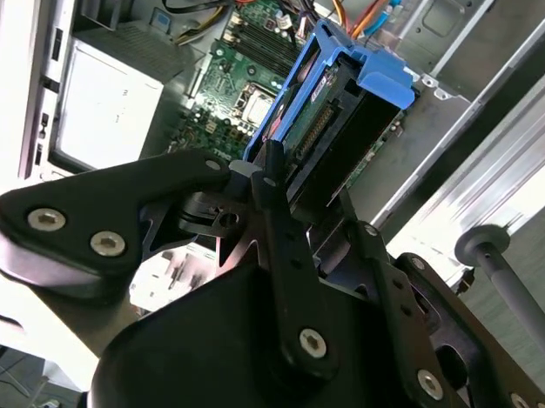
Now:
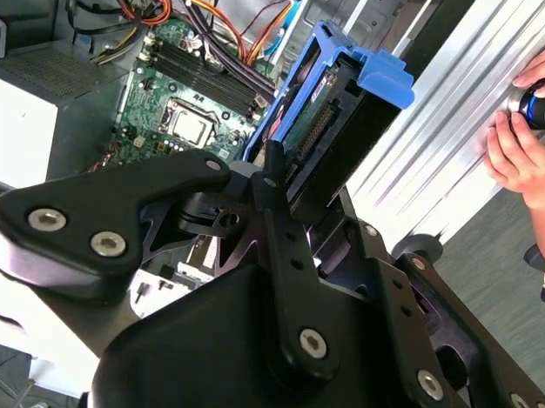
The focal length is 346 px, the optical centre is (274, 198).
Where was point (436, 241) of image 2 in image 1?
[503, 232]
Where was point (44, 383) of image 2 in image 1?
[58, 380]
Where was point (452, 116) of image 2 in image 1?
[536, 102]
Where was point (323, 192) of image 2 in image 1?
moved
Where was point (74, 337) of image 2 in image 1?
on the gripper
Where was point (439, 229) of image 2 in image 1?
[508, 219]
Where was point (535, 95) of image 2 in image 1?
out of view
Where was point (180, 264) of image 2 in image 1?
hidden
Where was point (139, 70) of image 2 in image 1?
[219, 52]
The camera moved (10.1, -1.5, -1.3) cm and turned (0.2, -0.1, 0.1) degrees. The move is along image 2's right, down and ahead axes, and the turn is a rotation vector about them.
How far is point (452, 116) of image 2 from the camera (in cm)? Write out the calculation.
Match in image 1: (536, 102)
Lens distortion: small
Without the rotation = (536, 102) rotated by (-0.2, 0.1, -0.1) degrees = (537, 103)
Disparity in x = 537 − 452 = 85 px
Pixels from centre = 537 − 274 = 263 px
Depth = (focal length × move right − pixels from centre × move ahead) ÷ disparity = (346 × 10.1 − 263 × (-1.3)) ÷ 85 = (3494.6 − (-341.9)) ÷ 85 = 3836.5 ÷ 85 = 45.1 cm
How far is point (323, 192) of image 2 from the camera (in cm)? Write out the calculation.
Match in image 1: it moved, so can't triangulate
Estimated depth ≈ 13.1 cm
